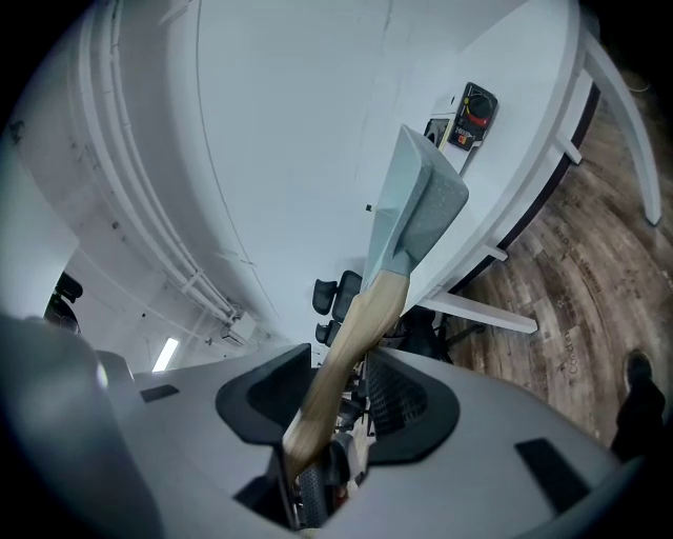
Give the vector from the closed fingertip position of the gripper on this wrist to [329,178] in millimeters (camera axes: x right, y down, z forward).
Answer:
(-39, -583, 762)

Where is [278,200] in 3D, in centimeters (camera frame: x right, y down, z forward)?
(-44.2, -49.9, 108.9)

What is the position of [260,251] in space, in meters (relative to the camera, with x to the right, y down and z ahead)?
(-0.865, -0.184, 1.666)

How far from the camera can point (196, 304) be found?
2.713m

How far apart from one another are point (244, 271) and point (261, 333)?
4081mm

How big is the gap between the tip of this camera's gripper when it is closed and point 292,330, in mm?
4494

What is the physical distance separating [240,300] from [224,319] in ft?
2.117

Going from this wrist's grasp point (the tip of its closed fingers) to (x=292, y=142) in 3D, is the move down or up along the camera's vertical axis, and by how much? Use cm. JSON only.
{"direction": "up", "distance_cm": 76.4}

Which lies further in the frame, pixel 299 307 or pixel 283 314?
pixel 283 314

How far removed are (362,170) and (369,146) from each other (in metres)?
0.132

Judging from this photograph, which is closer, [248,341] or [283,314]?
[283,314]

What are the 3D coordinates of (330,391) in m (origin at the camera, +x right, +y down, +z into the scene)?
(-0.005, 0.085, 0.093)

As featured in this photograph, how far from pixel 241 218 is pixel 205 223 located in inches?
29.47

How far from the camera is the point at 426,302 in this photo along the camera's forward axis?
1.576 ft

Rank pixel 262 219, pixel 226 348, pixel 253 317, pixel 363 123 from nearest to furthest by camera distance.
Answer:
1. pixel 363 123
2. pixel 262 219
3. pixel 226 348
4. pixel 253 317

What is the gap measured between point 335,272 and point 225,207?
1.259 m

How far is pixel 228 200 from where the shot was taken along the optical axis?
1205mm

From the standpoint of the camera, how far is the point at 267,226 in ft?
4.378

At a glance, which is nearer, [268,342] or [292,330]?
[292,330]

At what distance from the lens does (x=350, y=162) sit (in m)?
0.766

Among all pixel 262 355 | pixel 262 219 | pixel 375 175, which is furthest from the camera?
pixel 262 219

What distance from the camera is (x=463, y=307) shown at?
0.456 m

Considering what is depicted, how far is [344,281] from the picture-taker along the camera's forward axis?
1.334m

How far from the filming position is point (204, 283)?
201.6 centimetres

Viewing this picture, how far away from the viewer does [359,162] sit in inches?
29.66

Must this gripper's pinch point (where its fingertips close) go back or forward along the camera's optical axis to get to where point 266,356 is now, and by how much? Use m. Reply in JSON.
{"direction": "back", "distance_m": 0.026}

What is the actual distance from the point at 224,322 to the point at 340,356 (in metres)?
4.708
